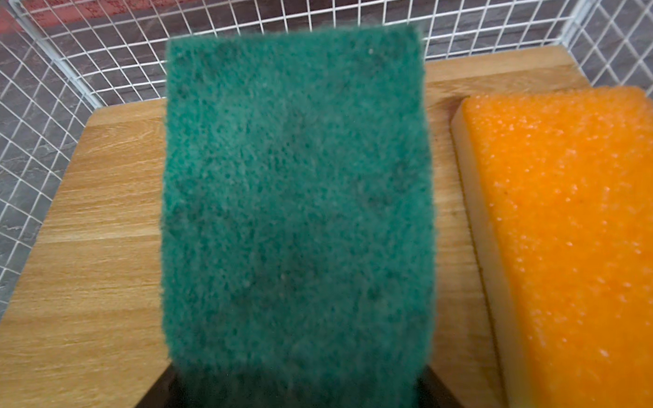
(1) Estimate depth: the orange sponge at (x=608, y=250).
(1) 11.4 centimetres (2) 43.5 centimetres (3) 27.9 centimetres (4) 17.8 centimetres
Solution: (1)
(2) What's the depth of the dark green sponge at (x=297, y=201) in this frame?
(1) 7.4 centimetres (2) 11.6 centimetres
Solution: (1)
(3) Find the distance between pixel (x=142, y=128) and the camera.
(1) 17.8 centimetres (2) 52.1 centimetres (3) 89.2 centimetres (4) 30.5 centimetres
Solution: (1)
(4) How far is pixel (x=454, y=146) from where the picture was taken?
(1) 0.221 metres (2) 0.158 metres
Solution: (2)
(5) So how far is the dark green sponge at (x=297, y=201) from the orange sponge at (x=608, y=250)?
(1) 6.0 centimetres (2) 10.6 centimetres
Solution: (2)
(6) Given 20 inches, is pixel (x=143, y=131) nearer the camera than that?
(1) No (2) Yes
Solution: (2)
